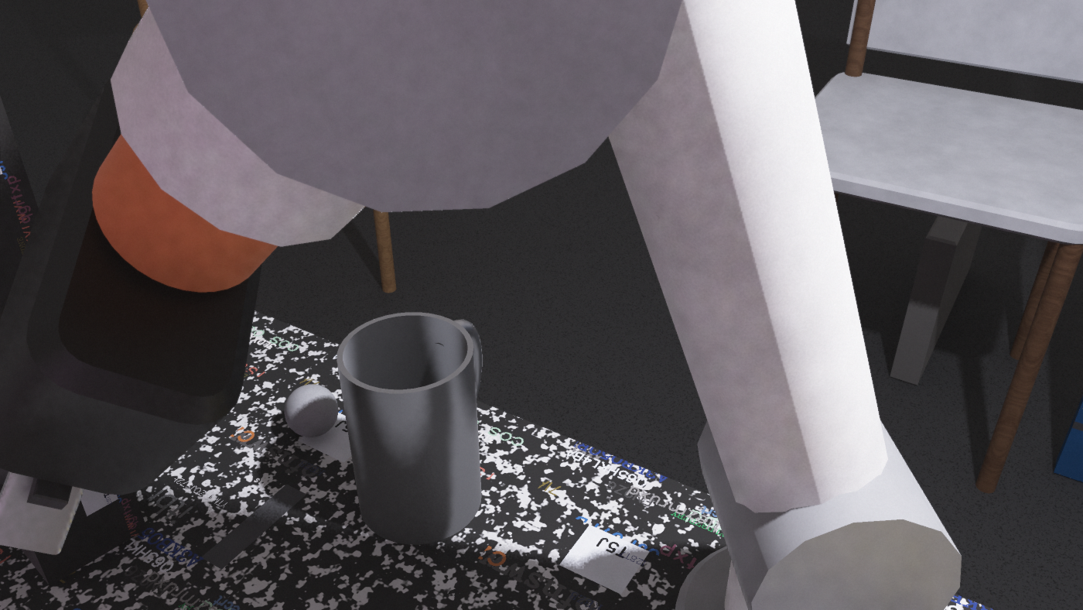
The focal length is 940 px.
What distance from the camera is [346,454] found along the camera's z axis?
0.569 metres

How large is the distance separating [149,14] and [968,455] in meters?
1.536

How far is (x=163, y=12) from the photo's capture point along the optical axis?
0.136 m

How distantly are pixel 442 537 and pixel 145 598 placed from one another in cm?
15.3

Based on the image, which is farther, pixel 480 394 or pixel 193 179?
pixel 480 394

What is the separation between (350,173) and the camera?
15.3 centimetres

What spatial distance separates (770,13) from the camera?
24.5 cm

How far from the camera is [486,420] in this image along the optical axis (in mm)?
595

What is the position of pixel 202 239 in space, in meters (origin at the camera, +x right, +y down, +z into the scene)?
(-0.076, -0.015, 0.212)

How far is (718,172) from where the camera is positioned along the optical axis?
262 mm

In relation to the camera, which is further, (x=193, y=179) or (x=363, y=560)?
(x=363, y=560)

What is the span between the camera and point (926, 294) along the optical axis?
1542mm

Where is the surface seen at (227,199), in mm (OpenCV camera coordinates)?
(-63, -21, 190)

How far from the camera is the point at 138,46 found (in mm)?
186

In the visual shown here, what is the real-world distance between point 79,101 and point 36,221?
2.801 m

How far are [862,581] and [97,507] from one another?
0.378 meters

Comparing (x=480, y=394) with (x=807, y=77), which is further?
(x=480, y=394)
